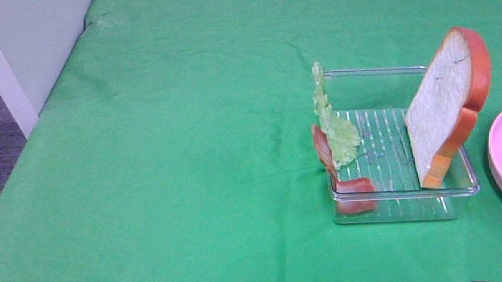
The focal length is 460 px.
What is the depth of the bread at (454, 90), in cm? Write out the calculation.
Real size ≈ 13.7 cm
Opposite edges: (417, 168), (480, 36)
Size in the image = √((480 − 417)² + (168 − 36)²) = 146 px
Distance = focal length × real size / size in the image = 460 × 13.7 / 146 = 43.2 cm
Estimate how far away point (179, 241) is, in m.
0.432
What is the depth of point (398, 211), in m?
0.433
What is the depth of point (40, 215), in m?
0.453
